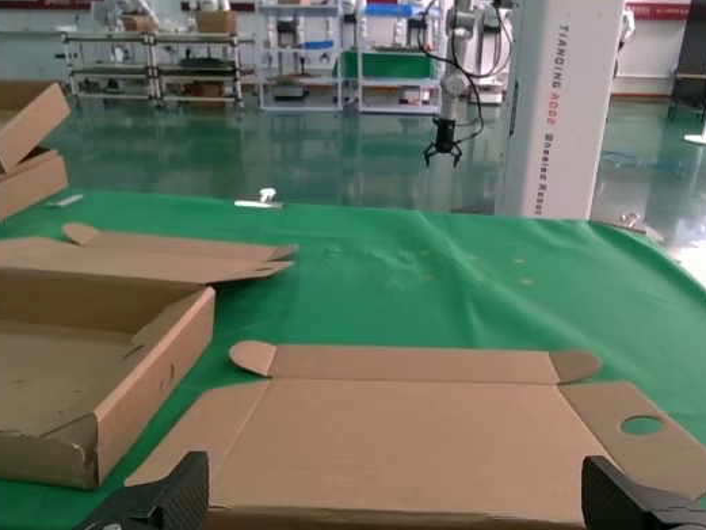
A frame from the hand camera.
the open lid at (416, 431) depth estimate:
33.4 centimeters
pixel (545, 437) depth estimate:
32.4 centimeters
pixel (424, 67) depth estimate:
411.0 centimeters
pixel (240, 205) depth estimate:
79.2 centimeters
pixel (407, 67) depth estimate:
413.6 centimeters
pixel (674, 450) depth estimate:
32.0 centimeters
